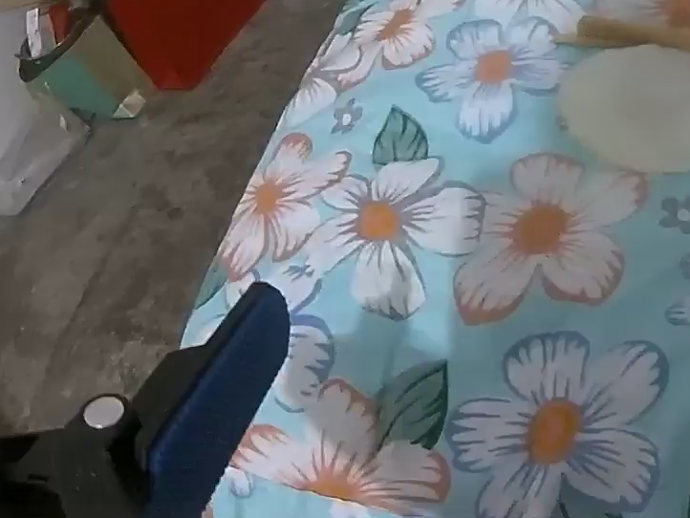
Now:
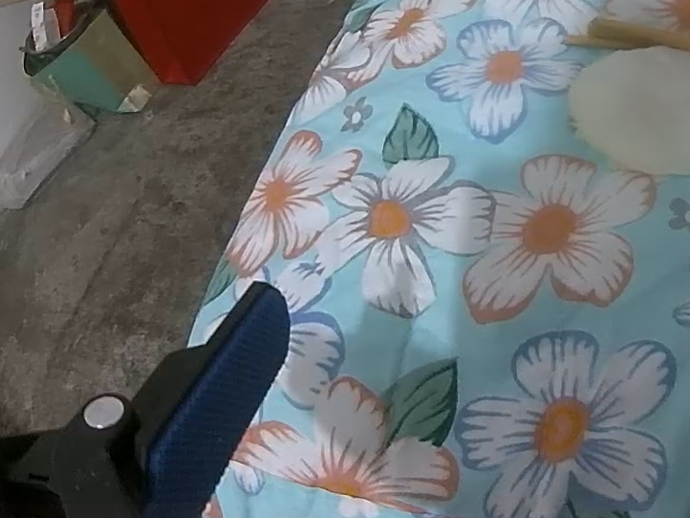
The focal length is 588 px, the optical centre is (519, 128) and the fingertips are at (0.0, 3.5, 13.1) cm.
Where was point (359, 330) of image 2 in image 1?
[349, 332]
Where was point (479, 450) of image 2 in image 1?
[470, 452]
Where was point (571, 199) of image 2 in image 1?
[562, 198]
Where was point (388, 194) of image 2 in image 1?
[378, 195]
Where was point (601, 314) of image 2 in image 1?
[592, 314]
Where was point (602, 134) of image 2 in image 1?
[592, 132]
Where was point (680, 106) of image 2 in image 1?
[671, 103]
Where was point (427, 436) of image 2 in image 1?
[418, 438]
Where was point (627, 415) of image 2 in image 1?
[619, 416]
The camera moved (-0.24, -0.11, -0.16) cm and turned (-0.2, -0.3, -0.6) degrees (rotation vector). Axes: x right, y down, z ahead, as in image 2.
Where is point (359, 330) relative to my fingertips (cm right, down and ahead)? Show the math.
Same point in image 1: (349, 332)
Lens distortion: too large to triangulate
Depth by eye ≈ 17.7 cm
Right of the camera ≈ -5.1 cm
Down from the camera ≈ 6.5 cm
From the fingertips = (right, down, depth) - fingertips = (-5.1, 6.5, 17.7) - (0.0, 3.5, 13.1) = (-5.1, 3.0, 4.6) cm
Between the fingers? no
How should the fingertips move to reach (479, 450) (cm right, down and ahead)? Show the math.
Same point in image 1: (470, 452)
Lens distortion: too large to triangulate
Depth by eye ≈ 14.8 cm
Right of the camera ≈ -1.1 cm
Down from the camera ≈ 9.1 cm
From the fingertips = (right, down, depth) - fingertips = (-1.1, 9.1, 14.8) - (0.0, 3.5, 13.1) = (-1.1, 5.6, 1.7) cm
Between the fingers? no
